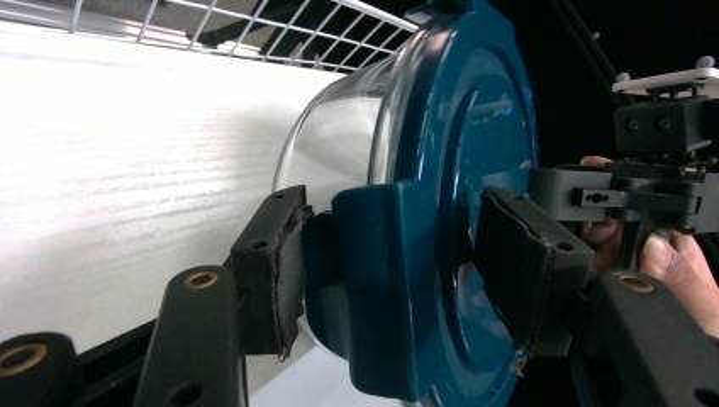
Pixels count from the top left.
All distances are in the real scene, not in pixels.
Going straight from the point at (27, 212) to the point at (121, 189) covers 6.4 cm.
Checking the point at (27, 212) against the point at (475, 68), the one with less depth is the point at (475, 68).
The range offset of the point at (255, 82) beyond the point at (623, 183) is 32.8 cm.
